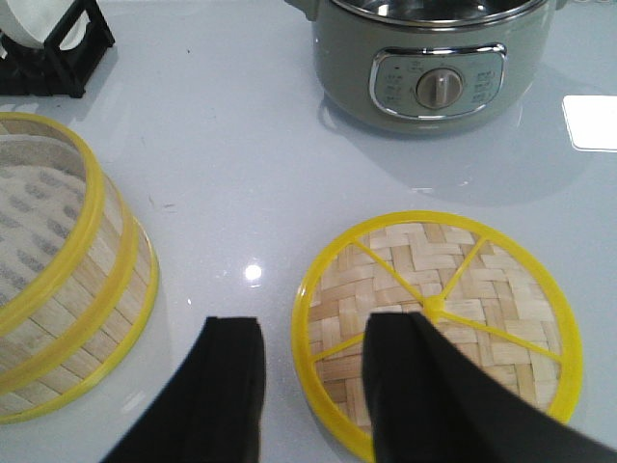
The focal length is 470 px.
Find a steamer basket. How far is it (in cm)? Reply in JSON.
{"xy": [80, 269], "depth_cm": 32.3}
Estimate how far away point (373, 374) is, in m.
0.097
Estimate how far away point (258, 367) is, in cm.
9.6
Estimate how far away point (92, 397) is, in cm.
38.0
